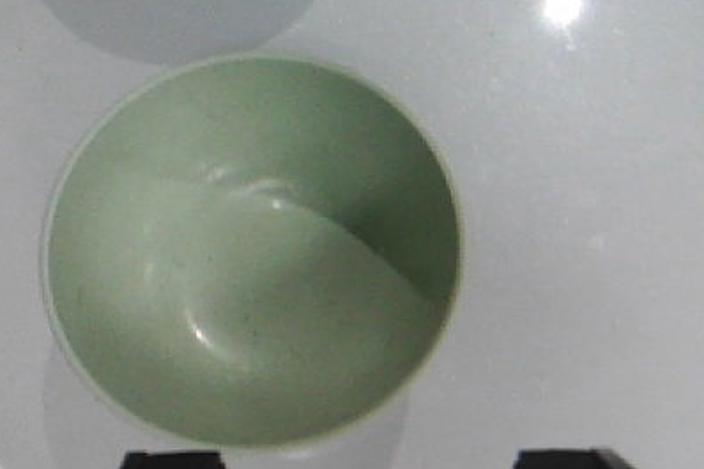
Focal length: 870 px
The green bowl — how wide is it in reality?
=> 13.0 cm
